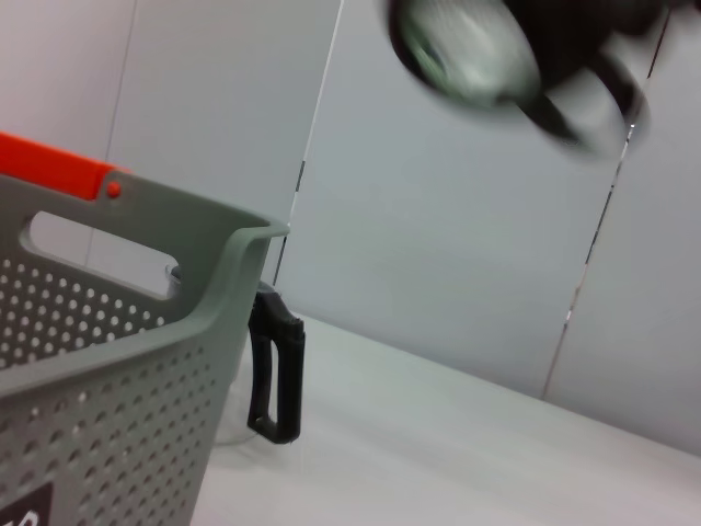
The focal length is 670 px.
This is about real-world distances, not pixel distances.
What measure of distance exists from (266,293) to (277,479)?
134 millimetres

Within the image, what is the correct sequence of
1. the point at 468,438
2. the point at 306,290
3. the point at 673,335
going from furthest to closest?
the point at 306,290, the point at 673,335, the point at 468,438

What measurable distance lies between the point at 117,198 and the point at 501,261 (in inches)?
23.19

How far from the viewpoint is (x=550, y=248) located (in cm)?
84.9

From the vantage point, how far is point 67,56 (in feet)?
1.63

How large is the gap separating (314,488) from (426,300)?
0.46 metres

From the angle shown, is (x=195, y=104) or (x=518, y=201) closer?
(x=195, y=104)

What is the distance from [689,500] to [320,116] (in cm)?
62.7

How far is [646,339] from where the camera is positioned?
82.6cm

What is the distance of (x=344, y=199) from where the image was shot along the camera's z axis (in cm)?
92.2

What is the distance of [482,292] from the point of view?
34.59 inches

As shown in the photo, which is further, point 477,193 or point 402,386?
point 477,193

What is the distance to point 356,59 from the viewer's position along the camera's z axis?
89.9 centimetres

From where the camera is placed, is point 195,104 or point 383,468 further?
point 195,104

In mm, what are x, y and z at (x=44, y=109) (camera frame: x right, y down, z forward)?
(-218, -115, 492)

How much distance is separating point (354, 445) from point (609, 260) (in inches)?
17.57

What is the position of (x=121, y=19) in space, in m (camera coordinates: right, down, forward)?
(-0.177, -0.198, 0.538)

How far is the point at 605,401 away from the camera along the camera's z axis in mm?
847

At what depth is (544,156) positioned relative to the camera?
842 mm

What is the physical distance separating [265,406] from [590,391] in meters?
0.51

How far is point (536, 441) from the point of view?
2.253 feet

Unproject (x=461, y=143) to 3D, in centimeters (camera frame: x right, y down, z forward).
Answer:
(15.3, -16.1, 86.9)

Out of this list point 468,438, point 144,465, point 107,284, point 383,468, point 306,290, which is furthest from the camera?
point 306,290
